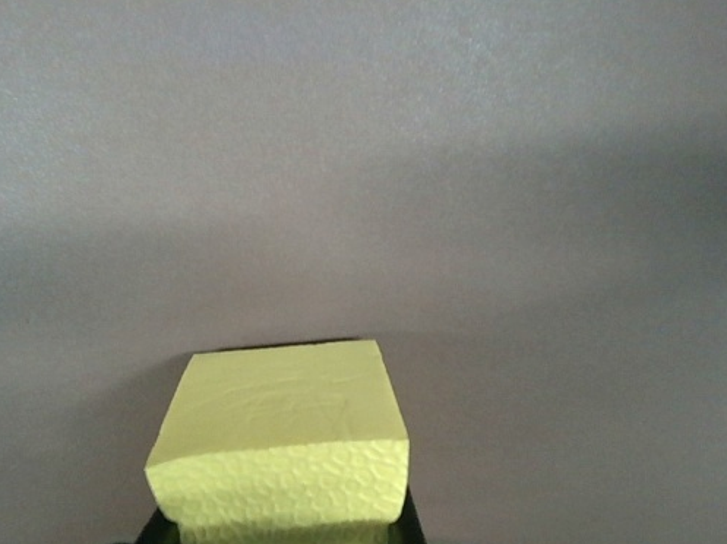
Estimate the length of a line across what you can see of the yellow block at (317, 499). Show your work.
True span ≈ 5.5 cm
Edges: (164, 512), (403, 492)
Span in the image = √((403 − 164)² + (512 − 492)²) = 240 px
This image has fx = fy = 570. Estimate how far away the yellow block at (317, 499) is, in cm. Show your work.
Distance = focal length × true span / span in the image = 570 × 5.5 / 240 = 13.1 cm
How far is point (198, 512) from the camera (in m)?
0.130
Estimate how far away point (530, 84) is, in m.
0.174
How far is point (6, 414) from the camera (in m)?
0.191
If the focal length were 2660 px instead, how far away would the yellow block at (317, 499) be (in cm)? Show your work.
Distance = focal length × true span / span in the image = 2660 × 5.5 / 240 = 61.0 cm
